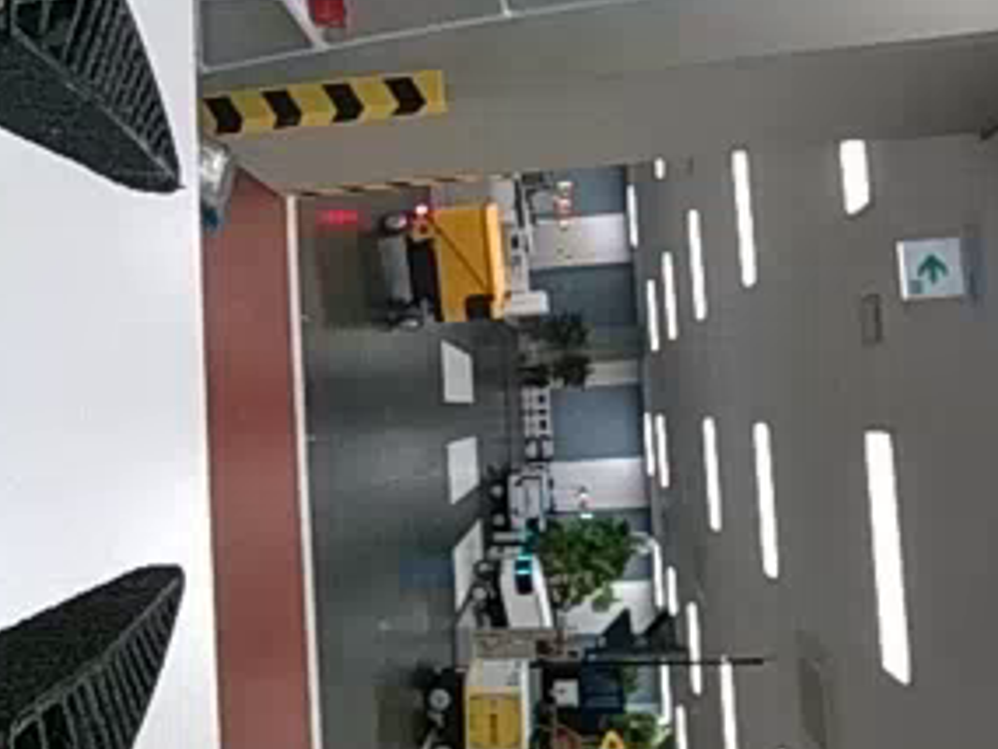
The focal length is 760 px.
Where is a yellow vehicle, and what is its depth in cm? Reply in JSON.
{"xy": [446, 243], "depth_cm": 479.0}
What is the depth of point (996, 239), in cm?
276.5
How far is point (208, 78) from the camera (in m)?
2.279
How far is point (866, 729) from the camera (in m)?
4.354
